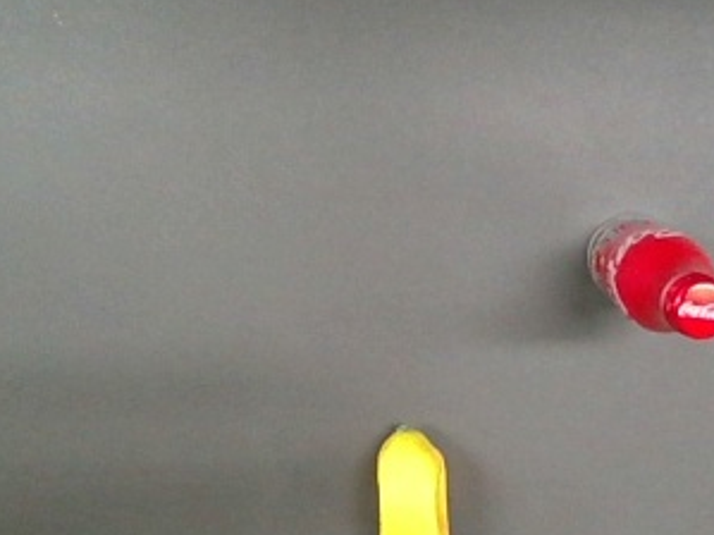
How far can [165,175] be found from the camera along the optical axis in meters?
0.600

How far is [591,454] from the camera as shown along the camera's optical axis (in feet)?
1.962

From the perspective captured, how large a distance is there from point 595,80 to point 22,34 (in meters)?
0.338

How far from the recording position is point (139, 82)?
59.5cm

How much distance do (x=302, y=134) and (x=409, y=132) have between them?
65 millimetres

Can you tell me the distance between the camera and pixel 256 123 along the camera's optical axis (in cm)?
59.1

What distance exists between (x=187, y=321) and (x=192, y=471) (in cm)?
9.9

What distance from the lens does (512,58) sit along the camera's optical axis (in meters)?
0.571

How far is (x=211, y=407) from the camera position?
617 mm

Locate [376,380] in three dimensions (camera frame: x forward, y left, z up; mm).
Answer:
(605, -12, -72)

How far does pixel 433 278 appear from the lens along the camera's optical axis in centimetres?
59.2

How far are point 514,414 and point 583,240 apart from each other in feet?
0.394

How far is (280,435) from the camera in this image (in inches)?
24.26

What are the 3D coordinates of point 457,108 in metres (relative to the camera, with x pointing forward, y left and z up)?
(0.578, -0.061, 0.097)

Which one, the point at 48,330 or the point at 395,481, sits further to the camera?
the point at 48,330

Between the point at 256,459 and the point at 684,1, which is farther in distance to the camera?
the point at 256,459

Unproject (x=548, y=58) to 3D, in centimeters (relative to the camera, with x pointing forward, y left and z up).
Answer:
(57.0, -11.5, 12.7)

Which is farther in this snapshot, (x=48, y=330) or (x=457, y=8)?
(x=48, y=330)

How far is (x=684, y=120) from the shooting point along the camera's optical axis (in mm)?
566

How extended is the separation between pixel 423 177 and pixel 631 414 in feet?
0.661

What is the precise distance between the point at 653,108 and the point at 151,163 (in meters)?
0.306
